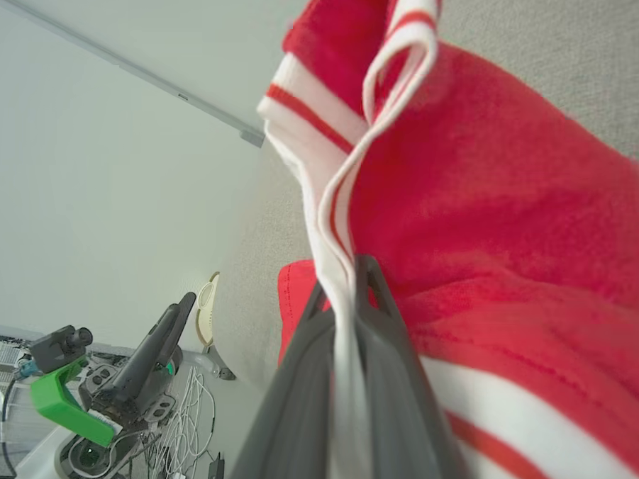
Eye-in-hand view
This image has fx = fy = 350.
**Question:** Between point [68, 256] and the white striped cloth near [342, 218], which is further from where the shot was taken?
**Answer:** point [68, 256]

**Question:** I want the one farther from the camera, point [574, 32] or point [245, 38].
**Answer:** point [245, 38]

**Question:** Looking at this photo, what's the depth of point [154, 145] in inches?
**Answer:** 50.4in

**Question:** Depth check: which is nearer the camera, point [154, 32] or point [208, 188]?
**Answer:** point [154, 32]

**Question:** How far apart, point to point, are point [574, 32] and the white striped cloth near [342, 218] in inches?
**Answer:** 7.5in

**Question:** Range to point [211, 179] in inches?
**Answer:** 55.2in

